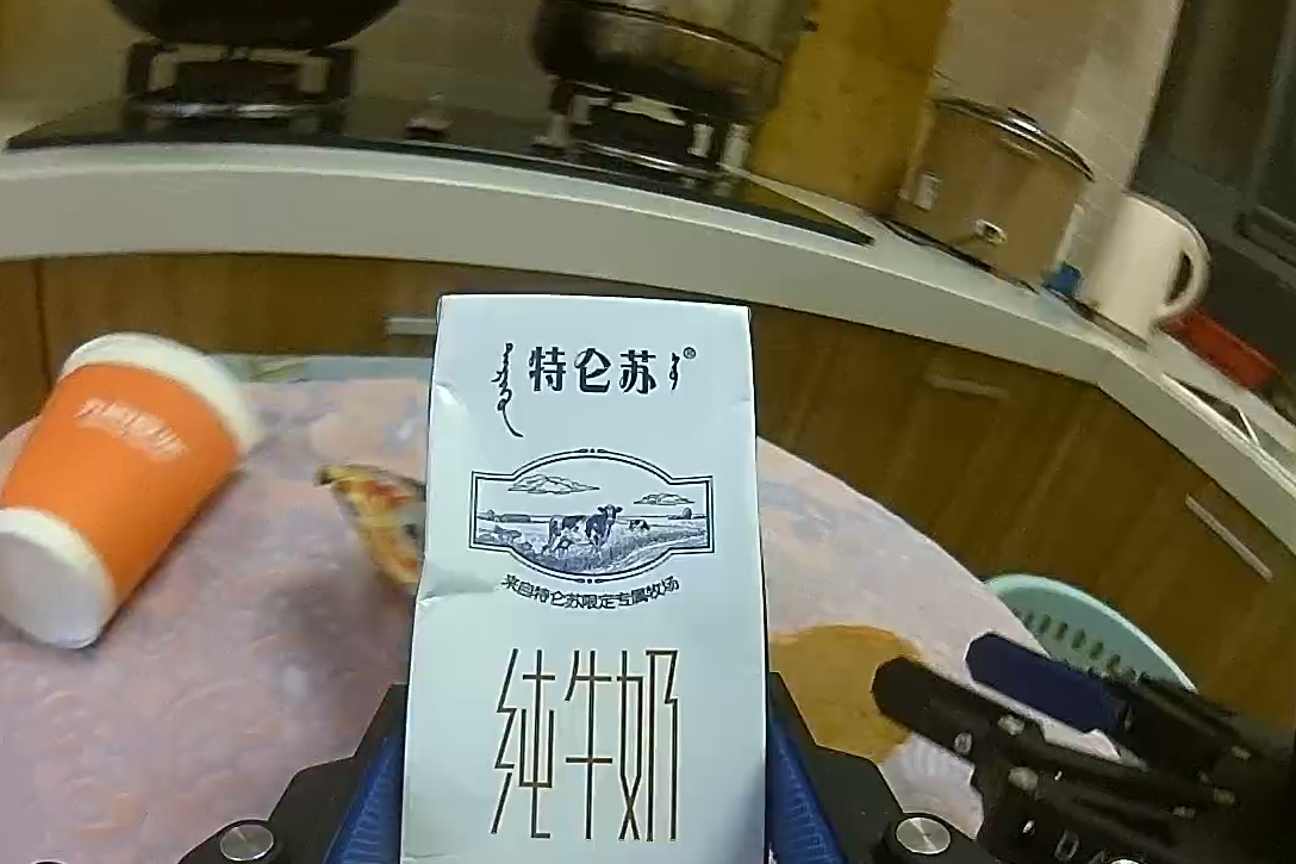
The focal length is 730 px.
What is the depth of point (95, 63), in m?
0.626
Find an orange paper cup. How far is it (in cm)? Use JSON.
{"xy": [142, 429], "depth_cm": 22.3}
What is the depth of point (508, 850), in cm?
9.7
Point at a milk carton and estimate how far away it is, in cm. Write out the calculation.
Pixel: (585, 740)
Opposite edges: (410, 692), (763, 704)
Size in pixels = √((763 - 410)² + (704 - 692)²) = 353 px
True size ≈ 5.3 cm
Depth = focal length × true size / size in pixels = 730 × 5.3 / 353 = 11.0 cm
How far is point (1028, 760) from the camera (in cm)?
13.9
